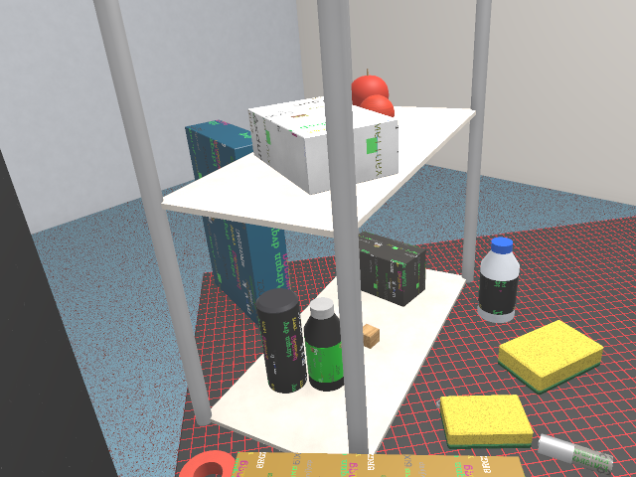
Input: How far does the box @ (391, 268) lie from the point of view of this shot?
Output: about 81.2 cm
Input: Tell me how far it is between the sponge @ (550, 356) and the box @ (391, 268).
Output: about 26.1 cm
Input: Give me the depth of pixel (519, 304).
Output: about 81.9 cm
Input: what is distance of pixel (469, 407) to the camera
Output: about 59.9 cm
